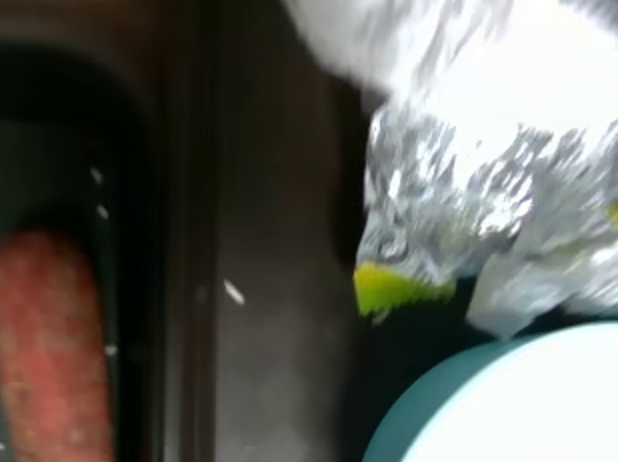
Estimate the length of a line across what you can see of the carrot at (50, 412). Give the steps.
Real size ≈ 2.3 cm
Endpoints: (9, 418), (108, 405)
Size in the image = √((108 − 9)² + (418 − 405)²) = 100 px
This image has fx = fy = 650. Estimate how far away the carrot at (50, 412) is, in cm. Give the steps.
Depth = focal length × real size / size in the image = 650 × 2.3 / 100 = 14.9 cm
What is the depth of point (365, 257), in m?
0.166
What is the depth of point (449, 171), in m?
0.161
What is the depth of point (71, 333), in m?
0.152
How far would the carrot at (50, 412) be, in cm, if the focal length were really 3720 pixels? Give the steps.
Depth = focal length × real size / size in the image = 3720 × 2.3 / 100 = 85.6 cm
